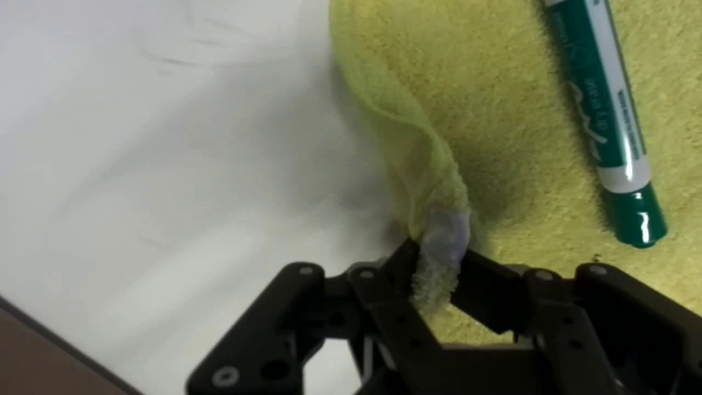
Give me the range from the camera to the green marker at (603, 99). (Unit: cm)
15.2 centimeters.
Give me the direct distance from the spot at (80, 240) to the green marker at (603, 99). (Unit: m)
The distance is about 0.228 meters.
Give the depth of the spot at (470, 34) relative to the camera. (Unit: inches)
Maybe 6.0 inches.
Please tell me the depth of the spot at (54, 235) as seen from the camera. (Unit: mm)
183 millimeters.
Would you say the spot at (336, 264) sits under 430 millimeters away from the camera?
Yes.
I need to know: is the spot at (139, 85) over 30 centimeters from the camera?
No.
